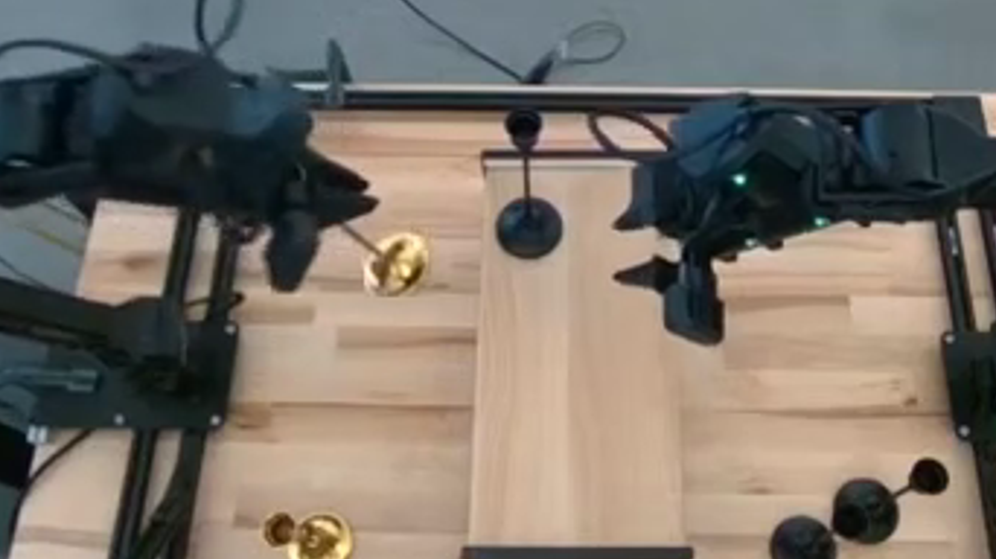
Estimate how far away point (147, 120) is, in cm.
55.5
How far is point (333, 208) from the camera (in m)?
0.71
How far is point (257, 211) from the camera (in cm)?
67.4
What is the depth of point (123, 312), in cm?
89.5
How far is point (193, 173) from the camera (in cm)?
63.5
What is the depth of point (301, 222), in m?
0.64
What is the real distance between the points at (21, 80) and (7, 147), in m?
0.06
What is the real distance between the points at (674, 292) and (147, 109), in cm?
37.0
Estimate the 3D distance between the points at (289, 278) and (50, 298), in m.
0.34
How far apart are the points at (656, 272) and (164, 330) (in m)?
0.52
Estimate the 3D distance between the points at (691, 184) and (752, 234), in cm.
5.8
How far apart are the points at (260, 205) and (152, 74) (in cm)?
13.5
